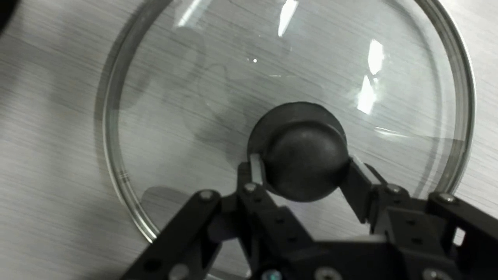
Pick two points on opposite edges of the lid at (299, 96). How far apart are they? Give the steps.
Real span: about 25.3 cm
Opposite edges: (104, 127), (471, 69)
Apparent span = sqrt((471 - 104)^2 + (127 - 69)^2) = 372 px
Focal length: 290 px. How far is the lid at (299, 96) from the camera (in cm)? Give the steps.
Distance from the camera = focal length * real span / apparent span = 290 * 25.3 / 372 = 19.7 cm
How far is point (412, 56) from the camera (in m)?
0.199
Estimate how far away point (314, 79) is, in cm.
20.5
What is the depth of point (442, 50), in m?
0.196
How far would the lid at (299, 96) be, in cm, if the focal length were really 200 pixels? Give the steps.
Distance from the camera = focal length * real span / apparent span = 200 * 25.3 / 372 = 13.6 cm
